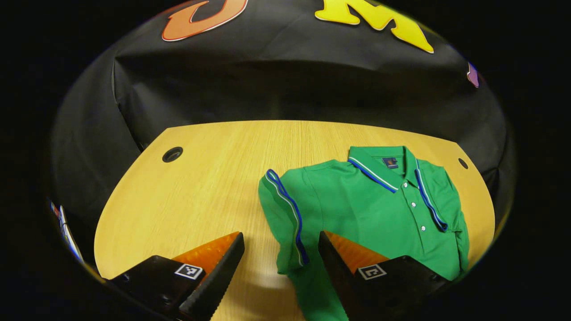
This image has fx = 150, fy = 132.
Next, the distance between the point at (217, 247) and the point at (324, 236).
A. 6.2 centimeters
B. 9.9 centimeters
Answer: B
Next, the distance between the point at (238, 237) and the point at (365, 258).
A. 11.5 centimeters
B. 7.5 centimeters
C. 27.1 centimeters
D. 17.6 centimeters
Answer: A
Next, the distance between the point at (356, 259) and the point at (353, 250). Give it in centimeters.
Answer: 1.4 centimeters.
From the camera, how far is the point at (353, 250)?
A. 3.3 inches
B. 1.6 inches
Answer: A
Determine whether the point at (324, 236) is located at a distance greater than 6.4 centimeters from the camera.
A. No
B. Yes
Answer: B
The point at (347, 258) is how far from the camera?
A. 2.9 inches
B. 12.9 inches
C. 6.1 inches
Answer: A
